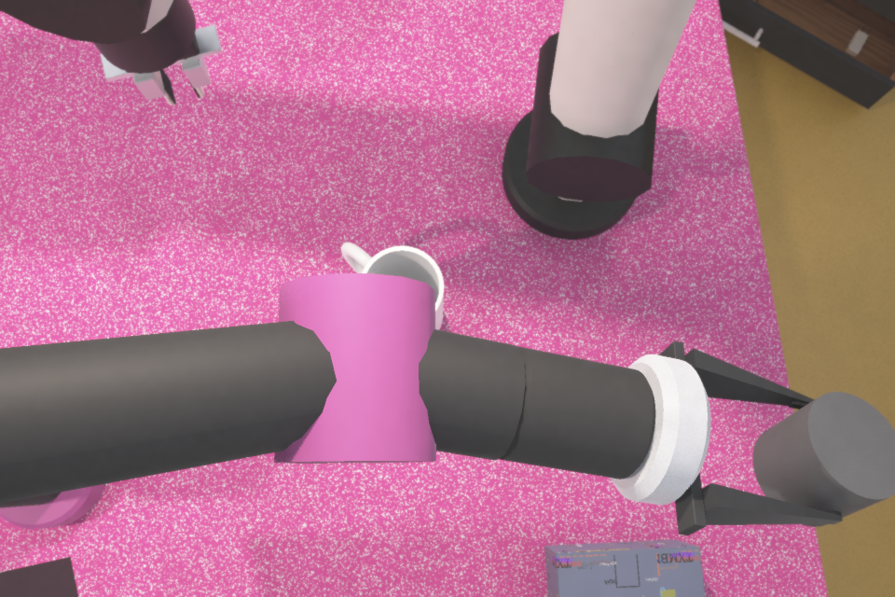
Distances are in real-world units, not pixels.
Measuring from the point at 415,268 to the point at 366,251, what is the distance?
8.4 cm

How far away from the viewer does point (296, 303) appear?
351 millimetres

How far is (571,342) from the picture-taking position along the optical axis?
75.3 centimetres

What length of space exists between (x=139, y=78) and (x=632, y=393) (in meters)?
0.467

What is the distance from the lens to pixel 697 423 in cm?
37.2

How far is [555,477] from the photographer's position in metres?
0.728

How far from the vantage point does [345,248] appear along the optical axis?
0.676m

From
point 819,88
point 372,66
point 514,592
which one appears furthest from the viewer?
point 819,88

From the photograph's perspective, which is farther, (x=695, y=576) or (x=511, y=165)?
(x=511, y=165)

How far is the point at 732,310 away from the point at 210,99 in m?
0.529

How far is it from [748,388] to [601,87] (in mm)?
215

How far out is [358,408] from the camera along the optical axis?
1.095ft

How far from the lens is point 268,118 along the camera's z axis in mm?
795

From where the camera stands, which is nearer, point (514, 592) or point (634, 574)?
point (634, 574)

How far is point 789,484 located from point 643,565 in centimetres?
25.7

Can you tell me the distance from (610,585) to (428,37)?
1.726 ft

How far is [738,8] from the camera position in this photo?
1547mm

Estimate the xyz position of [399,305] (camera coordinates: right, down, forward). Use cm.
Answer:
(-2.0, 0.3, 34.9)

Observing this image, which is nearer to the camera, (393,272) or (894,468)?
(894,468)

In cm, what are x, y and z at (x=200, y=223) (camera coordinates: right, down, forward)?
(-22.9, -7.0, 77.3)

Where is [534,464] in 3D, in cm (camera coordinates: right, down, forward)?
(4.0, 7.6, 38.1)

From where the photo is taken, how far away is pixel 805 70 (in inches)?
62.47

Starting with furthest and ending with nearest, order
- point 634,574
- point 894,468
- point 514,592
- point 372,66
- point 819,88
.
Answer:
1. point 819,88
2. point 372,66
3. point 514,592
4. point 634,574
5. point 894,468
